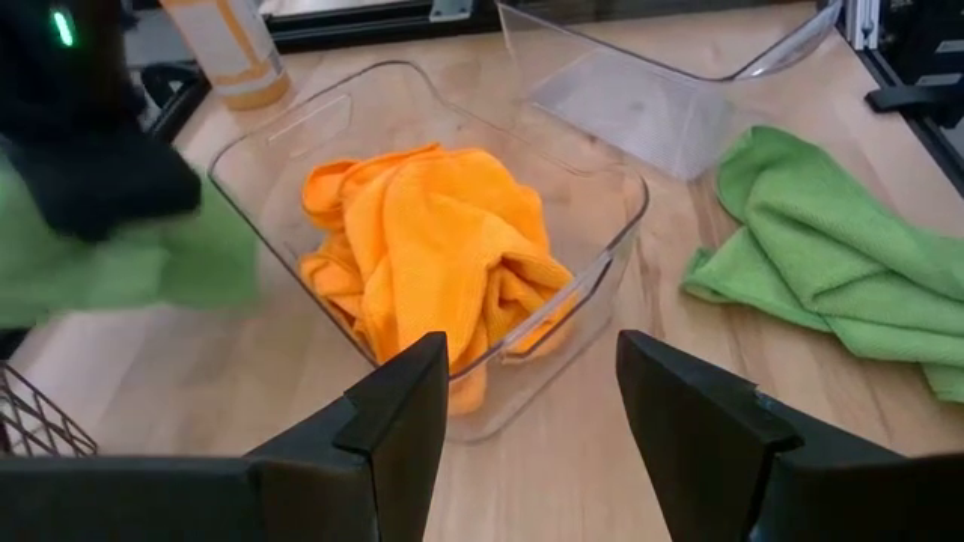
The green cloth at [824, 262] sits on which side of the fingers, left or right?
Going by the photo, right.
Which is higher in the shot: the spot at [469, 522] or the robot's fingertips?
In the shot, the robot's fingertips appear higher than the spot at [469, 522].
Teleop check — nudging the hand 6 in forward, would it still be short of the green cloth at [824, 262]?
yes
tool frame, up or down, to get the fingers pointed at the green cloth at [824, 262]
Move down.
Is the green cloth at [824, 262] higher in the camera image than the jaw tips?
Yes.
